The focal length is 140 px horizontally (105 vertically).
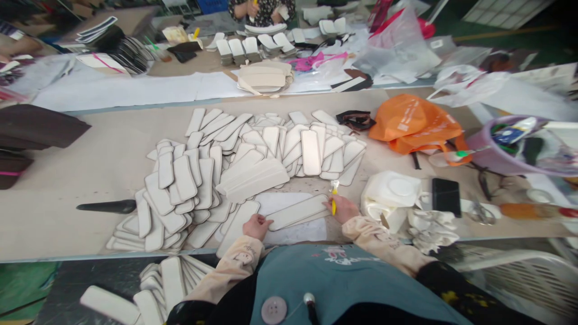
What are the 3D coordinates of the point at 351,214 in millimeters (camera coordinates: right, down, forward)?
(202, 192, 423)

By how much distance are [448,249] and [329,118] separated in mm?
1053

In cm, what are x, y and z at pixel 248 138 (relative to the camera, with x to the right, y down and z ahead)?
(-14.7, -15.1, 56.6)

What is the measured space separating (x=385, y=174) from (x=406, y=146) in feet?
0.669

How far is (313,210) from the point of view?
1.643ft

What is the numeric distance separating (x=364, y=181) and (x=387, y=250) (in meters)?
0.312

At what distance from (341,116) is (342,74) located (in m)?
0.424

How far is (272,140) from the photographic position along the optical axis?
54.8cm

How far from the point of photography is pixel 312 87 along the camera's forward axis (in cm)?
77.6

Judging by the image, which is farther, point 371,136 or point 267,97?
point 267,97

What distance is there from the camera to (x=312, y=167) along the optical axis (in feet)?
1.755

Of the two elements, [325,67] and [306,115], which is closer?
[306,115]

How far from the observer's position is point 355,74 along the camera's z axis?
2.653ft

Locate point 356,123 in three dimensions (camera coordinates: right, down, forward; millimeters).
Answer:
(327, -264, 640)

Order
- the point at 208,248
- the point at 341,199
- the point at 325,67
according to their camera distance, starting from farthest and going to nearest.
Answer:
the point at 325,67
the point at 208,248
the point at 341,199

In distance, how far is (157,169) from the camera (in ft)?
1.935

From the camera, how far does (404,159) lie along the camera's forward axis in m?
0.574

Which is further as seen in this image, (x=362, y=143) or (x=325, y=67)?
(x=325, y=67)

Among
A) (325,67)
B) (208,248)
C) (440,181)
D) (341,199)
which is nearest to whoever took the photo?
(341,199)

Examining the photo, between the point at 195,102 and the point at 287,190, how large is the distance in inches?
33.00

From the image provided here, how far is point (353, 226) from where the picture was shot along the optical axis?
0.371 m

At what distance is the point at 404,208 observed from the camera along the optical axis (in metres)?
0.491

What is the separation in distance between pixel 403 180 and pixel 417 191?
5.2 centimetres
